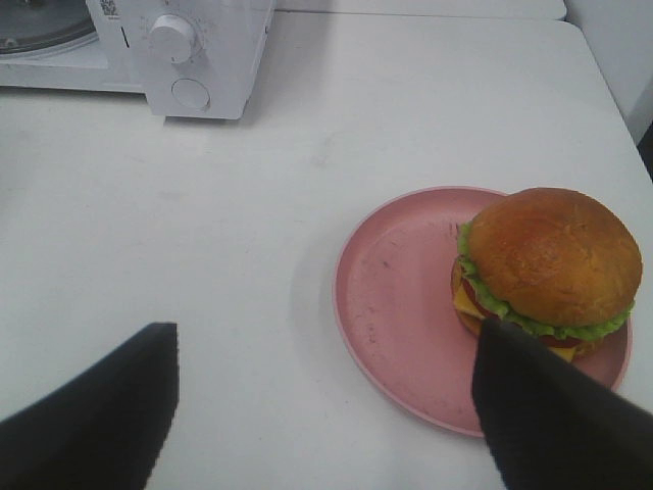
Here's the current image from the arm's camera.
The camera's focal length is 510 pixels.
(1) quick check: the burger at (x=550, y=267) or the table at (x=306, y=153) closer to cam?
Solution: The burger is closer.
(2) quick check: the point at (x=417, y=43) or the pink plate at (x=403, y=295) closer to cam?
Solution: The pink plate at (x=403, y=295) is closer.
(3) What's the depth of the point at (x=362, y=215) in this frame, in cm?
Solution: About 45.7 cm.
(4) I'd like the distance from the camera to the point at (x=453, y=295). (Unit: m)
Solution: It's 0.361 m away.
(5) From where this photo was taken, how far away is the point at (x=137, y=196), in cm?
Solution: Roughly 47.5 cm.
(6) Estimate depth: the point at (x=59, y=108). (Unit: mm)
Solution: The point at (x=59, y=108) sits about 558 mm away.
